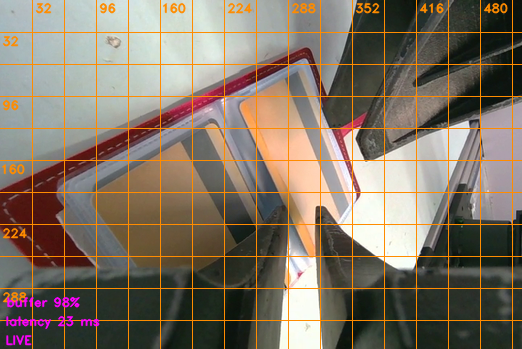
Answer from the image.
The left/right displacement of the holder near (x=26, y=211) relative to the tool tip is 70 millimeters left.
